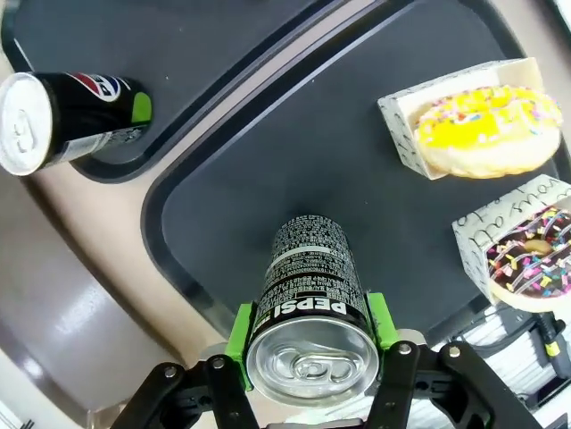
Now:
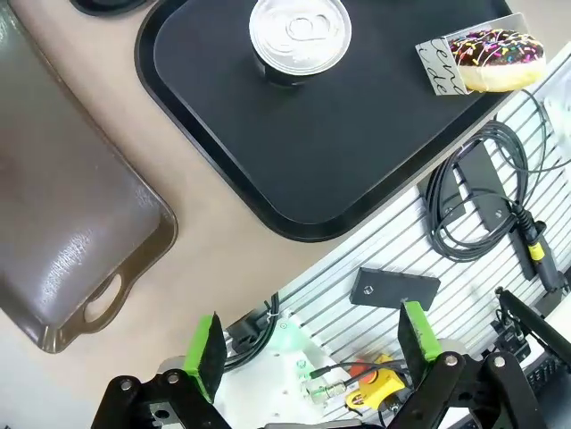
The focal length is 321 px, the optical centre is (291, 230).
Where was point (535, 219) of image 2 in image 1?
[556, 318]
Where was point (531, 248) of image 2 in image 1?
[548, 346]
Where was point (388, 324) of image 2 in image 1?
hidden
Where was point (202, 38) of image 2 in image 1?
[212, 219]
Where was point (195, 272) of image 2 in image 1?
hidden
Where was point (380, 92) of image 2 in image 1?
[404, 275]
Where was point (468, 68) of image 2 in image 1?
[500, 287]
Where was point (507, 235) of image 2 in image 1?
[526, 332]
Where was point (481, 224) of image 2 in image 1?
[500, 328]
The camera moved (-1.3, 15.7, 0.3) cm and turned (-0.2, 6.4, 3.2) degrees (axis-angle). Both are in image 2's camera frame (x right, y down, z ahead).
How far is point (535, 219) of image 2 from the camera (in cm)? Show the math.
In image 1: (556, 318)
Lens distortion: too large to triangulate
Depth ≈ 50.1 cm
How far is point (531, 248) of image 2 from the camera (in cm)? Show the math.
In image 1: (548, 346)
Lens distortion: too large to triangulate
Depth ≈ 49.0 cm
